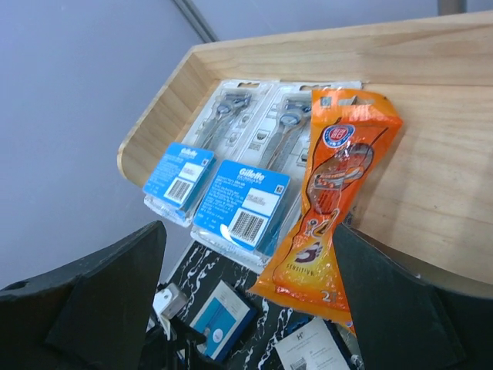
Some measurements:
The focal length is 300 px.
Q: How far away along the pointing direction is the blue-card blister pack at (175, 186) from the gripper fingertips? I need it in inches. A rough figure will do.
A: about 5 inches
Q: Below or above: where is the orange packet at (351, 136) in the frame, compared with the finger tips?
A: above
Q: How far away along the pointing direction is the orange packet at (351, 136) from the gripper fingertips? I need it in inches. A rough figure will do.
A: about 4 inches
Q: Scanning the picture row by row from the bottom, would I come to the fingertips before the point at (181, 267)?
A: no
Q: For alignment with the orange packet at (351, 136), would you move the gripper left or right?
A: right
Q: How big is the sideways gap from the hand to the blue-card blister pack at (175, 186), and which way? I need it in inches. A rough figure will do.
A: 3 inches to the left
